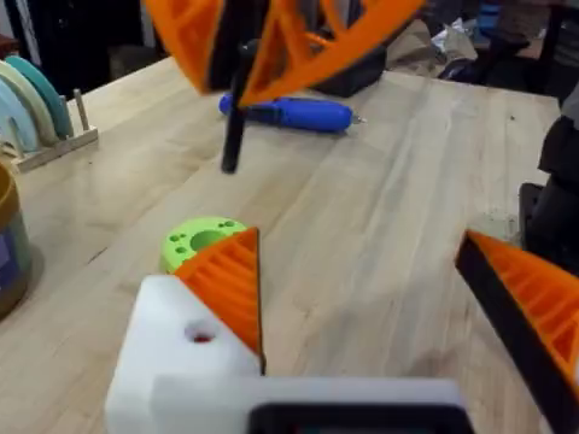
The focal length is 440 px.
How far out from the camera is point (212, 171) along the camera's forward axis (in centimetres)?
56.0

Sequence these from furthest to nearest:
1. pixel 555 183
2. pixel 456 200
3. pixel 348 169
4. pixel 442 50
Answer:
pixel 442 50, pixel 348 169, pixel 456 200, pixel 555 183

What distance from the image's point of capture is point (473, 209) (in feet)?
1.72

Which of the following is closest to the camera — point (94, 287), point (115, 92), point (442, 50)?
point (94, 287)

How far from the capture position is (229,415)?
100 mm

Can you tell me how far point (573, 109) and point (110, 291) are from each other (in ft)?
1.35

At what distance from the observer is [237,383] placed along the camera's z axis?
0.10m

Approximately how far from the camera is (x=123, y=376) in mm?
111

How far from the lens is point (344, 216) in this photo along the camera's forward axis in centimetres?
49.6

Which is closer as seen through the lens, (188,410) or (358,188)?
(188,410)

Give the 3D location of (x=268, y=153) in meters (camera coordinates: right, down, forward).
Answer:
(-0.030, -0.088, 0.609)

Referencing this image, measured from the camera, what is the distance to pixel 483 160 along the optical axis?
624mm

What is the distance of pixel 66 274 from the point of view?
39.4 centimetres

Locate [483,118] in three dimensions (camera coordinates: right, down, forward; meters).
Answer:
(0.315, -0.161, 0.746)

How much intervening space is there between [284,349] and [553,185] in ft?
0.95

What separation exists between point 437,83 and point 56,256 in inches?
30.17

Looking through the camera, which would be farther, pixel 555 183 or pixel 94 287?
pixel 555 183

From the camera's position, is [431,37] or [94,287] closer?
[94,287]

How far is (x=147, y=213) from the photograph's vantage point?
0.48 metres

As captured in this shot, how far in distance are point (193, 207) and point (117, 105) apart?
343mm

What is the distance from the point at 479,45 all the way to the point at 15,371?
70.94 inches

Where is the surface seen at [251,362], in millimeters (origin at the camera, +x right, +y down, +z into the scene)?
(-11, 41, 123)

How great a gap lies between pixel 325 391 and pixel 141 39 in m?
2.94
